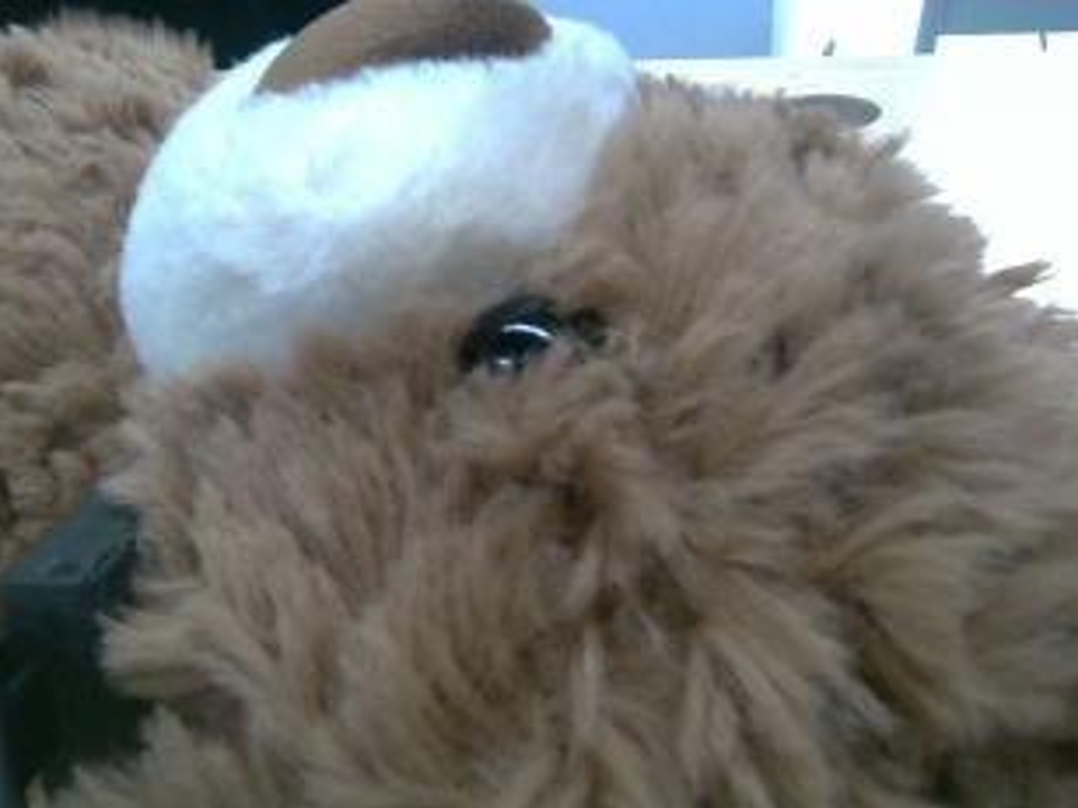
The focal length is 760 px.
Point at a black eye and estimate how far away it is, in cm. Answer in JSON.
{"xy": [526, 323], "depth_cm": 7.2}
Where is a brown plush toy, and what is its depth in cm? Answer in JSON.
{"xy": [638, 484], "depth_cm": 6.4}
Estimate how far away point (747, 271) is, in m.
0.07
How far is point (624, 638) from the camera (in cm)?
6.2
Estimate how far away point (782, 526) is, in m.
0.06
